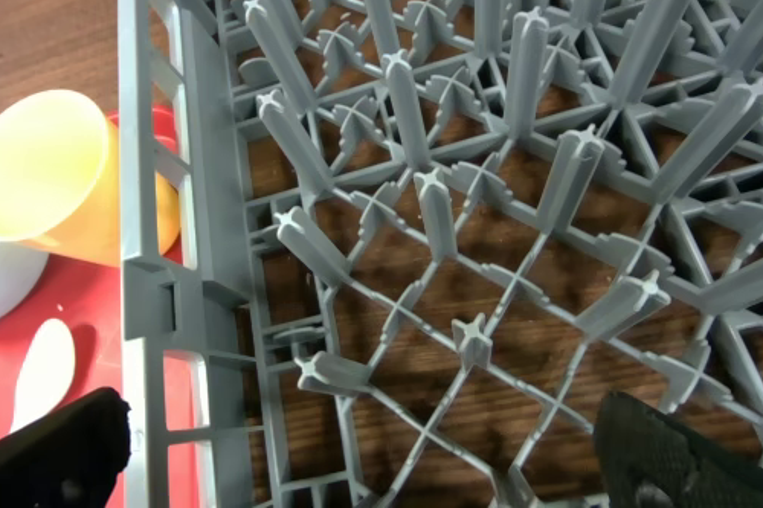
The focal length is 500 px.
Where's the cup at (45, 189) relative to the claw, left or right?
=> For alignment with the cup at (45, 189), the direction of travel is left.
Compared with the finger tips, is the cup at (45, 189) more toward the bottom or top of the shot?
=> The cup at (45, 189) is nearer the top of the shot than the finger tips.
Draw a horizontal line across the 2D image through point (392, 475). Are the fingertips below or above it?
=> The fingertips appear above point (392, 475) in the 2D image.
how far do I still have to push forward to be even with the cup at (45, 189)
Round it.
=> For the fingertips to be even with the cup at (45, 189), the arm must advance 17 cm.
